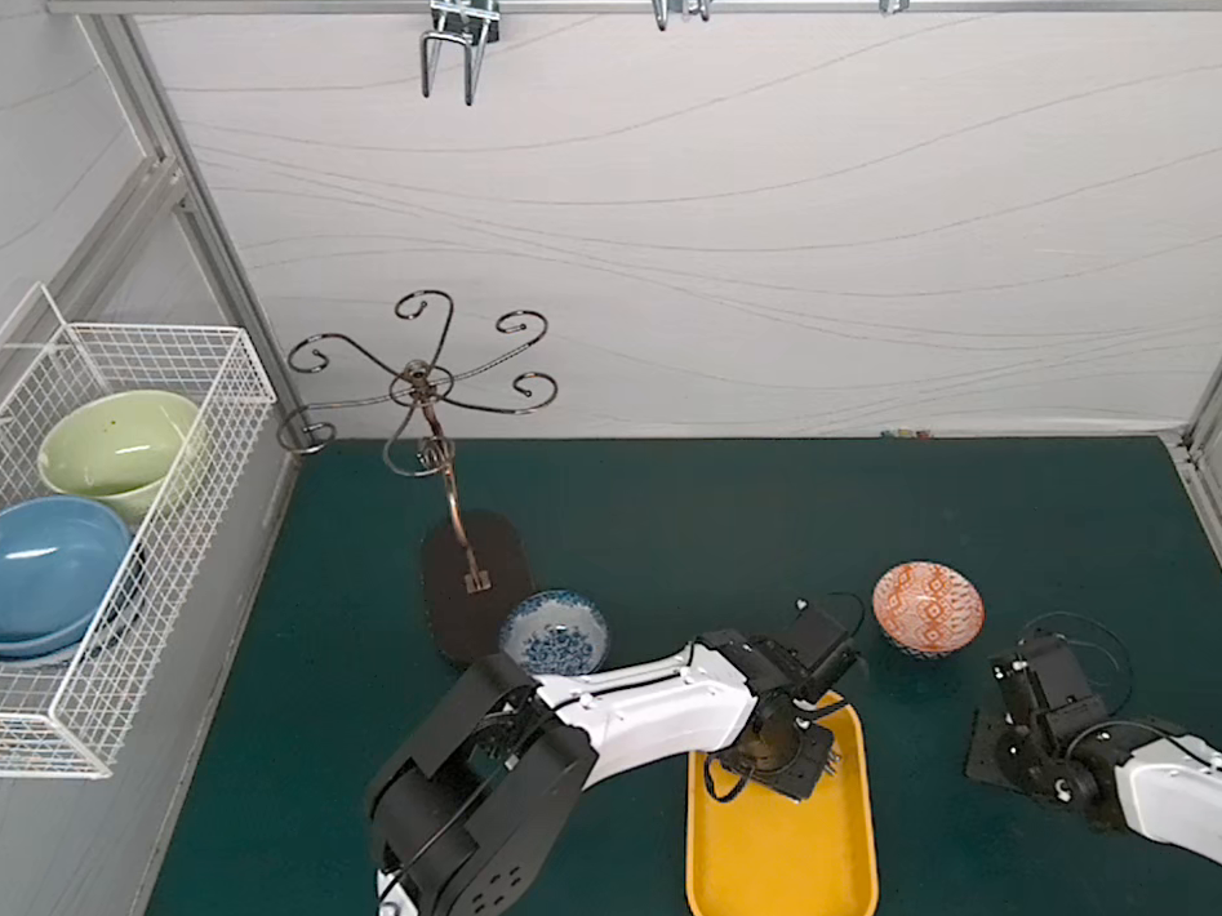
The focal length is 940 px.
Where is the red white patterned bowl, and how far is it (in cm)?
(928, 607), 105.9 cm
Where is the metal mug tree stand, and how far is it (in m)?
(425, 388), 0.839 m
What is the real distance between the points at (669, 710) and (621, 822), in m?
0.076
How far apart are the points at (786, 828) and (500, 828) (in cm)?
46.0
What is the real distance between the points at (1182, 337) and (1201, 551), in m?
0.265
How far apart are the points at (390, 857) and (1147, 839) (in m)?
0.486
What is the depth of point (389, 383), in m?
0.841
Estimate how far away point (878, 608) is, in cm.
101.7
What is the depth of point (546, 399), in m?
0.802
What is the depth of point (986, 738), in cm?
84.1
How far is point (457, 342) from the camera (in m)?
0.876
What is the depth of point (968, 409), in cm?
123.2
